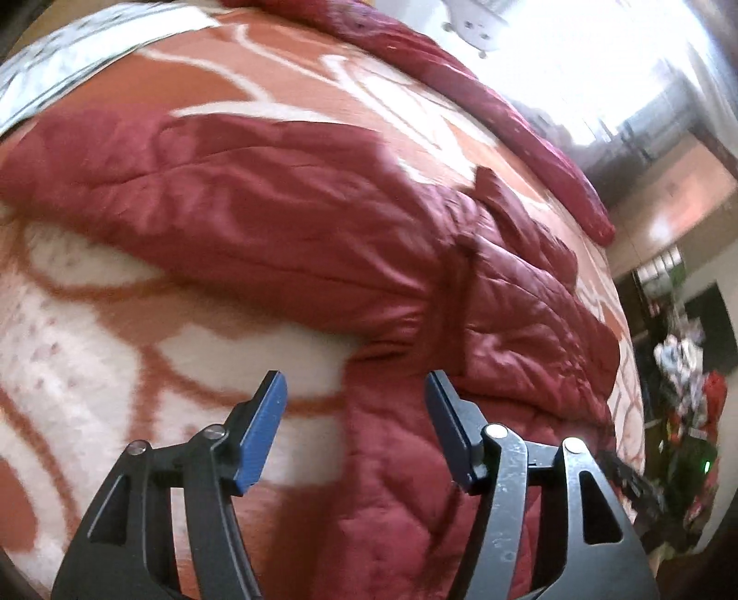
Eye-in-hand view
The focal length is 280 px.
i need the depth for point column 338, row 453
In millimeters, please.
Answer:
154
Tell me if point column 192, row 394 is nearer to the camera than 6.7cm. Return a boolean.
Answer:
false
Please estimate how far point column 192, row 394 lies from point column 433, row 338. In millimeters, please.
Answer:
148
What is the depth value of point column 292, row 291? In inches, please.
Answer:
6.2
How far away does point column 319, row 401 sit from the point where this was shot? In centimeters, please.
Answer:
16.4
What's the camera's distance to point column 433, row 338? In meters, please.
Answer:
0.177
